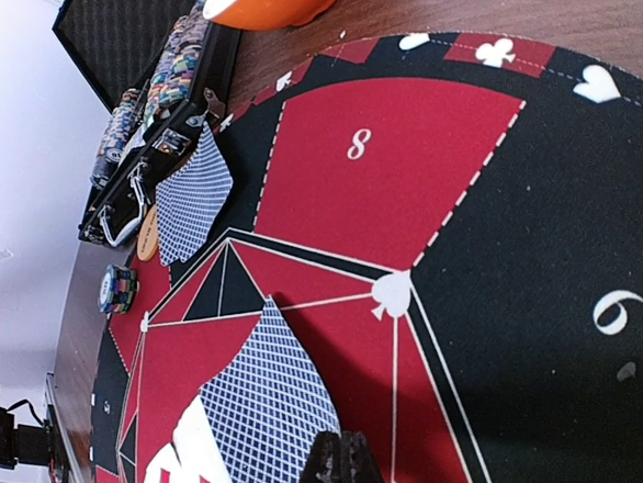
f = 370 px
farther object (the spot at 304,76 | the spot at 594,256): spot at 304,76
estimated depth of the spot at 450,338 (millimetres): 98
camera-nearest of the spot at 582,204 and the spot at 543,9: spot at 582,204
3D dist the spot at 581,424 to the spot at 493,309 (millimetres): 39
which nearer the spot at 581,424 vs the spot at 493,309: spot at 581,424
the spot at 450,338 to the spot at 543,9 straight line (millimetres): 126
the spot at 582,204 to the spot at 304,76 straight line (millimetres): 159
